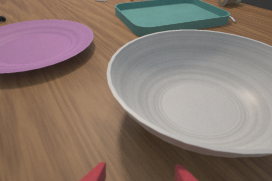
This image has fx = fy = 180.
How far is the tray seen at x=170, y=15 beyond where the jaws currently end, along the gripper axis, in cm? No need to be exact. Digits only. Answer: 37
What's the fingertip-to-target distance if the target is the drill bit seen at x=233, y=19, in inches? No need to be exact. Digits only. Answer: 17
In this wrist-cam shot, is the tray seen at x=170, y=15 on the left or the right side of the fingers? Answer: right
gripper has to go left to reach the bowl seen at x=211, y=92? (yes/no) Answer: no
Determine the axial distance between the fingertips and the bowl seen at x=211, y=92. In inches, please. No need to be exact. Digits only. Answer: 4
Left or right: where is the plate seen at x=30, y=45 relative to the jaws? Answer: left
